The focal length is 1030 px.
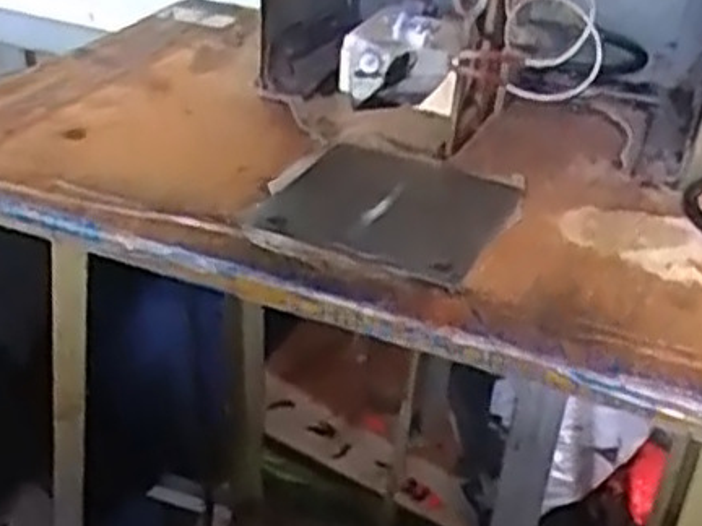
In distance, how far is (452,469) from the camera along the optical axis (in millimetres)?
1238

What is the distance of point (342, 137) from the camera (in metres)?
0.677

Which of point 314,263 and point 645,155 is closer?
point 314,263

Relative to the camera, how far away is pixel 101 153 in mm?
655

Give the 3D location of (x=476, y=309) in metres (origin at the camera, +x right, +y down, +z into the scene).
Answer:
(0.061, 0.022, 0.500)

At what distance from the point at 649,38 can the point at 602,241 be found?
265 mm

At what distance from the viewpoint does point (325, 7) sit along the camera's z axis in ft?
2.577

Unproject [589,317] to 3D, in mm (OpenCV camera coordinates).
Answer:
(117, 27, 505)

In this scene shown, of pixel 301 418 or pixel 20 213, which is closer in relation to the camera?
pixel 20 213

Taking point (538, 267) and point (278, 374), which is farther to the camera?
point (278, 374)

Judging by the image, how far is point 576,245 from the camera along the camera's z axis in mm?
561

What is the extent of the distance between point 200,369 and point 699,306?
73.4 centimetres

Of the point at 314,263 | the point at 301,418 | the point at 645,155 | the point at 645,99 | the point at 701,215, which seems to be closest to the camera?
the point at 314,263

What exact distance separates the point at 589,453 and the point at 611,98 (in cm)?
50.3

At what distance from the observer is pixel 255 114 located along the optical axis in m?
0.700

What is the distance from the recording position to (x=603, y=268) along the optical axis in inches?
21.43

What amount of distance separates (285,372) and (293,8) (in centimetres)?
71.7

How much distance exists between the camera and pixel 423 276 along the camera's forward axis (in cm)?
51.6

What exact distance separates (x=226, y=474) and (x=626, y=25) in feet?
2.352

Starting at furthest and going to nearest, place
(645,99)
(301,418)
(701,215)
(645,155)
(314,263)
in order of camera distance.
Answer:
1. (301,418)
2. (645,99)
3. (645,155)
4. (701,215)
5. (314,263)

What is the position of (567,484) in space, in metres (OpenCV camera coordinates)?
(0.239, 0.244, 1.131)

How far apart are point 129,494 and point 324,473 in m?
0.237

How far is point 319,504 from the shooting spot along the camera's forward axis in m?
1.229
